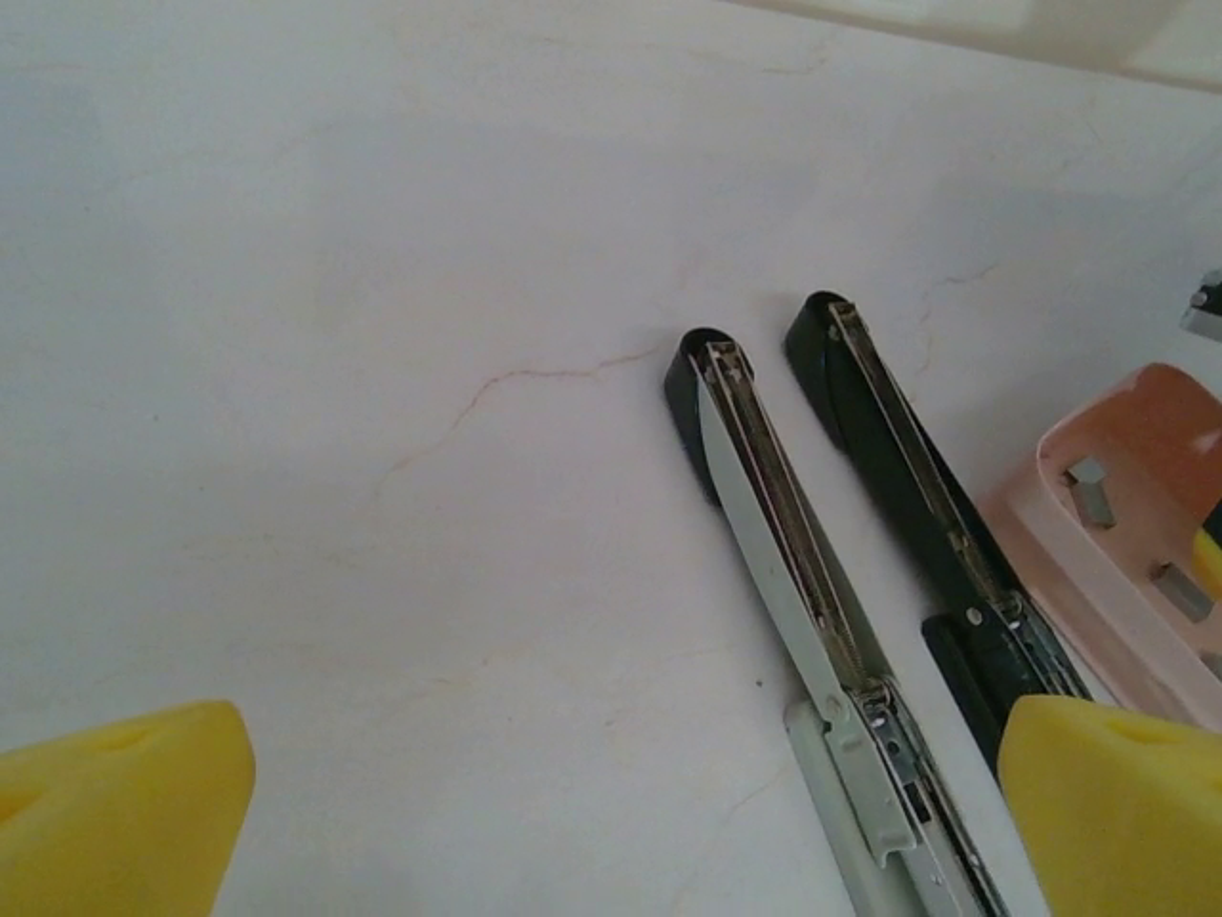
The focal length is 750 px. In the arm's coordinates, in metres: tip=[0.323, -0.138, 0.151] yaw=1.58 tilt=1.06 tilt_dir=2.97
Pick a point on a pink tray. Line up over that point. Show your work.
Pink tray: pixel (1152, 430)
Where the gripper would land: (476, 851)
Error right in the picture ~ 0.293 m
Error up in the picture ~ 0.177 m
Picture right, in the arm's axes = (cos(yaw), sin(yaw)) = (cos(1.58), sin(1.58)) = (-0.009, 1.000)
Picture up, in the arm's axes = (-sin(yaw), cos(yaw)) = (-1.000, -0.009)
Move = error right * picture right + error up * picture up = 0.293 * (-0.009, 1.000) + 0.177 * (-1.000, -0.009) = (-0.180, 0.291) m
Target = tip + move = (0.323, -0.138) + (-0.180, 0.291) = (0.143, 0.153) m
Length of the move = sqrt((-0.180)**2 + 0.291**2) = 0.342 m
Lined up already (within 0.02 m)? 0.342 >= 0.02, so no
